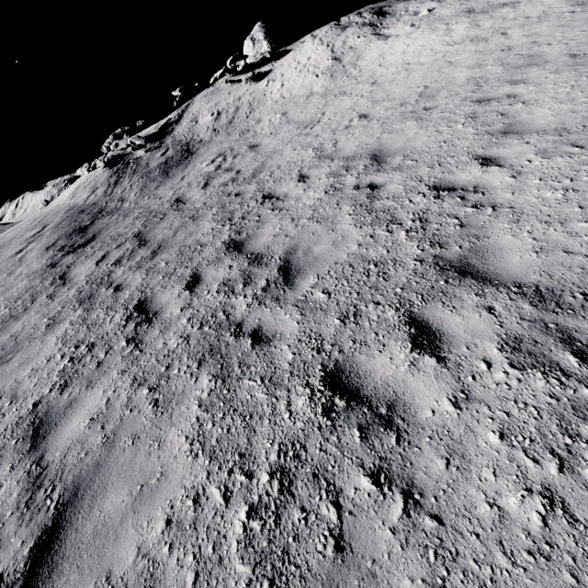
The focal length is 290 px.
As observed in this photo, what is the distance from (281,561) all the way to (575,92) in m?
9.26

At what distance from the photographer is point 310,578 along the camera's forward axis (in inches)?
79.4

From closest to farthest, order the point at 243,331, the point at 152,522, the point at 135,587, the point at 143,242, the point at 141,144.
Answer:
the point at 135,587 → the point at 152,522 → the point at 243,331 → the point at 143,242 → the point at 141,144

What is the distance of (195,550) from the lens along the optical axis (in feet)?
7.66

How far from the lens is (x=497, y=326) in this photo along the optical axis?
2980 millimetres

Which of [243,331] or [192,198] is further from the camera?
[192,198]

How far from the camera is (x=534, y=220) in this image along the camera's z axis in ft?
12.8

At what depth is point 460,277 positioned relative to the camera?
11.8 ft

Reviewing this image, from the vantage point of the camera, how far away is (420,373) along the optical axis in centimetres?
286

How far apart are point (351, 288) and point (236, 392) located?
2.01 metres

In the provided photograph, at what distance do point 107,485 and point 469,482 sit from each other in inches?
130

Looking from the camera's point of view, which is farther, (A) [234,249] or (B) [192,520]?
(A) [234,249]

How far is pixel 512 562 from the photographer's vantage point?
180 centimetres

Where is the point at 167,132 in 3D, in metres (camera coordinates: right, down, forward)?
(-7.34, -9.37, 17.09)

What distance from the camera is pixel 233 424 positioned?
306 centimetres

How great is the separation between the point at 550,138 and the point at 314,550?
23.0 ft

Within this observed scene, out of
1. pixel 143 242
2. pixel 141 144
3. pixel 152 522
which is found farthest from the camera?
pixel 141 144

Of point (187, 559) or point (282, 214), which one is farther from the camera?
point (282, 214)

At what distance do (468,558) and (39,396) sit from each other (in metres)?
5.46

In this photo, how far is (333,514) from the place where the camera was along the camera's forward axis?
224 centimetres

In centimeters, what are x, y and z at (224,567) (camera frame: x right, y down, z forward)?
(-52, 205, 220)

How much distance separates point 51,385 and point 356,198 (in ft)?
20.1

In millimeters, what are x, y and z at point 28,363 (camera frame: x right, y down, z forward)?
(-4629, 1207, 5117)
